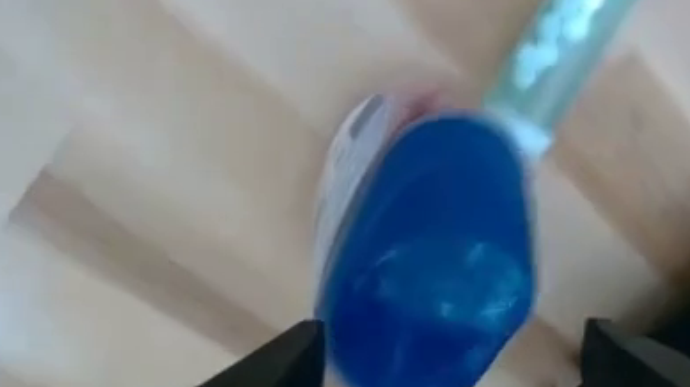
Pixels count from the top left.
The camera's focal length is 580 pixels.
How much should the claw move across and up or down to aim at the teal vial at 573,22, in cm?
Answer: right: 4.1 cm; up: 5.7 cm
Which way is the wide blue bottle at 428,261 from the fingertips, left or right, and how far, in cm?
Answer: left: 0.6 cm
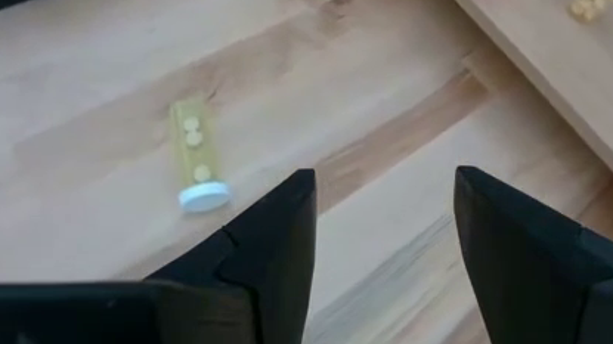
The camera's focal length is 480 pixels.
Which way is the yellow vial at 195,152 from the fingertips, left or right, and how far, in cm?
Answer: left: 9.8 cm
